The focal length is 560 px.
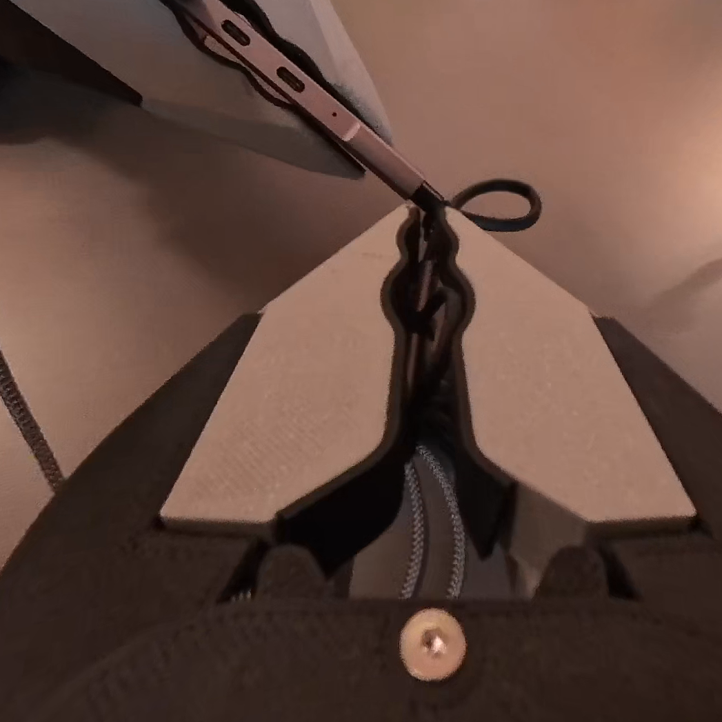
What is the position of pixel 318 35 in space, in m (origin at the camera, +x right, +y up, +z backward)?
(-0.012, 0.093, -0.147)

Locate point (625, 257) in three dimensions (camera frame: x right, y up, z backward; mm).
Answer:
(128, 51, -248)

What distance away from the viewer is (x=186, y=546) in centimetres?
6.9

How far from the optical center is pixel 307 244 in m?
0.235

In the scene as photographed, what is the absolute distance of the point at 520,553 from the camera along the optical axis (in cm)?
7.8

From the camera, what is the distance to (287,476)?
0.074 m

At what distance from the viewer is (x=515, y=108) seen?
0.271 m

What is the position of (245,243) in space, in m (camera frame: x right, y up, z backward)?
(-0.046, 0.051, -0.232)

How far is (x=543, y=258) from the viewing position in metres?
0.243

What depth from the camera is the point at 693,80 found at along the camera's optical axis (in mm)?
294

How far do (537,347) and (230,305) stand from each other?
15.8 cm

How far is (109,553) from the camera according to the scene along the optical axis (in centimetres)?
6.9

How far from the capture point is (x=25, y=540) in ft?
0.236
